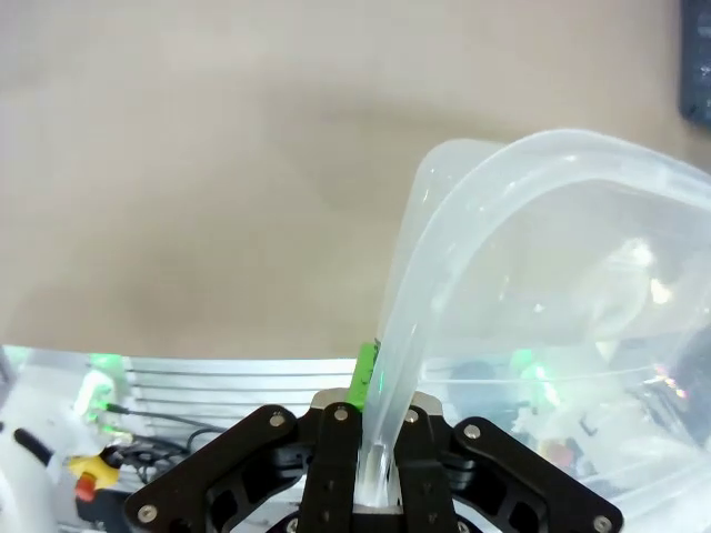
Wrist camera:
Of the point at (x=197, y=110) and the point at (x=261, y=222), the more remote from the camera is the point at (x=261, y=222).
The point at (x=134, y=460) sits 57.5 cm from the camera.
The distance between the lens and the point at (x=640, y=109) is 30.0 cm.
Looking through the camera, the point at (x=139, y=53) is about 23.1 cm away.
Between the point at (x=261, y=222) and the point at (x=640, y=109), the distance is 37.1 cm.
